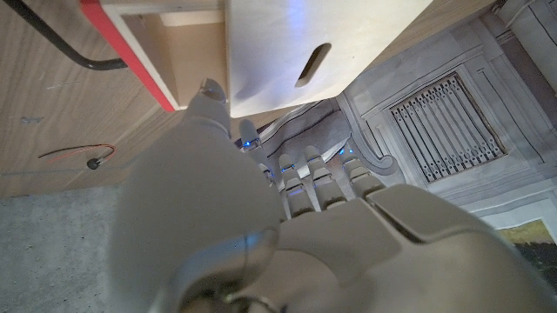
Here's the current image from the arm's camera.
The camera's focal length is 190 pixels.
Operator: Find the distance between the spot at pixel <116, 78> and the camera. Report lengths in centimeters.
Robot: roughly 25.2 cm
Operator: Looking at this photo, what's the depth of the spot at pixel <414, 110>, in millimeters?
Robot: roughly 448 mm
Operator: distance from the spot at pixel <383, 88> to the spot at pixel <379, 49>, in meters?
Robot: roughly 0.353 m
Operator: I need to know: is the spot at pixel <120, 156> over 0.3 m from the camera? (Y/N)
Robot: Y
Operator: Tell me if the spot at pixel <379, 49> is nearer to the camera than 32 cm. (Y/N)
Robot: Y
